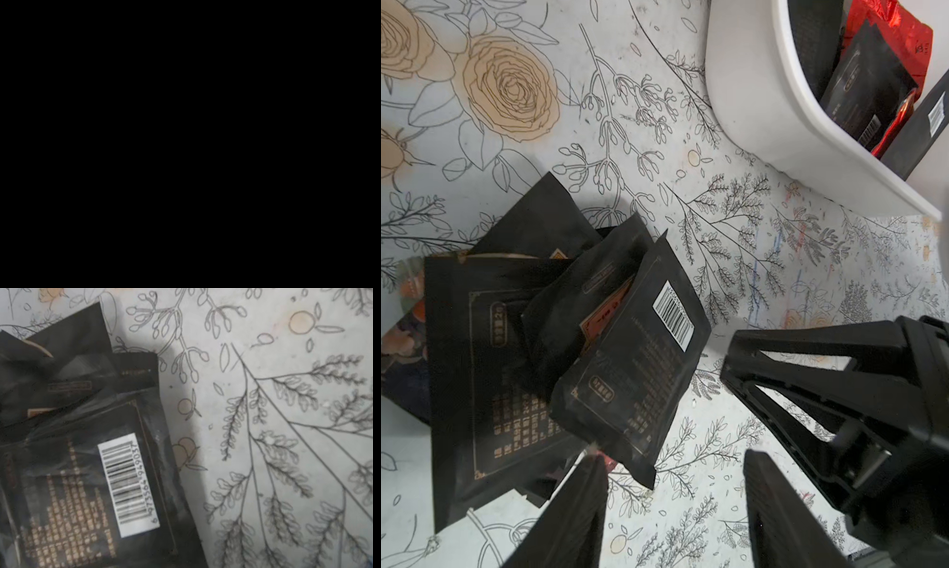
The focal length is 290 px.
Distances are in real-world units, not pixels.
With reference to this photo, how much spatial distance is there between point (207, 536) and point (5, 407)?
102 millimetres

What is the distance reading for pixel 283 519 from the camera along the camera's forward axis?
0.371 feet

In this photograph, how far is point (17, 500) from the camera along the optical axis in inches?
4.54

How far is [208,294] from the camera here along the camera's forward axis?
0.14 m

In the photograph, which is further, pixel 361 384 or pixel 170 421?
pixel 170 421

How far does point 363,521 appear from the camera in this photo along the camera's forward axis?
0.348 ft

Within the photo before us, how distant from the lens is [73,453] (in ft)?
0.39

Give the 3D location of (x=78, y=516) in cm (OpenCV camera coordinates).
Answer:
(-4.5, 3.4, 11.5)

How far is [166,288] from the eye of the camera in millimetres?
143

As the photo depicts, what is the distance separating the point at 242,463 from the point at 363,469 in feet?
0.13

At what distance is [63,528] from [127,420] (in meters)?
0.05

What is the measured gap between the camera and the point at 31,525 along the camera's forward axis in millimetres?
115

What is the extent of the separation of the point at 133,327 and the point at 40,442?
0.07 m

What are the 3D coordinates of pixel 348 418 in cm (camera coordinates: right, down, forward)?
(5.5, -0.3, 11.2)

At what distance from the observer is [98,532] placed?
115mm

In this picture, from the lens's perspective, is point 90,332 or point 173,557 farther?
point 90,332

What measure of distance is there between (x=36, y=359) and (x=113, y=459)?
0.196 feet

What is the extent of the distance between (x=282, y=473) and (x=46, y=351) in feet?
0.39

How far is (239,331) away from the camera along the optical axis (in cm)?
12.9

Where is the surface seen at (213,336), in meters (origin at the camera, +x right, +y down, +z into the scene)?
(0.011, -0.038, 0.132)

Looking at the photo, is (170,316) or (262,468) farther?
(170,316)
